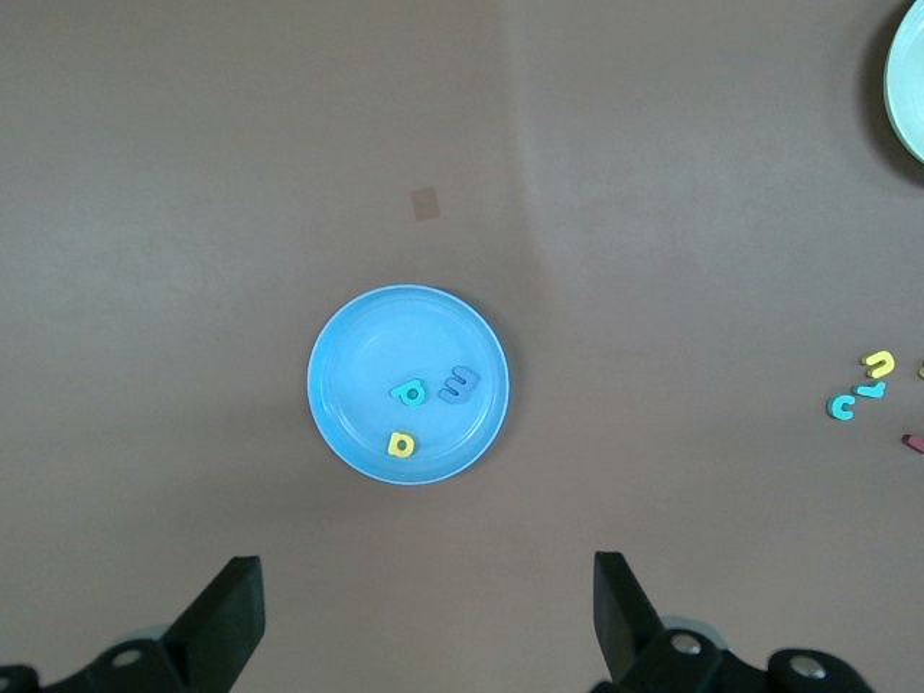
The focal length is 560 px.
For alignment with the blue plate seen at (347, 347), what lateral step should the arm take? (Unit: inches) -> Left: 4.3 inches
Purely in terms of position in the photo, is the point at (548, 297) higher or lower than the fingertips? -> Higher
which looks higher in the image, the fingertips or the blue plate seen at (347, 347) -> The blue plate seen at (347, 347)
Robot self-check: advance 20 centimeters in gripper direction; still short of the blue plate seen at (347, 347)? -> Yes
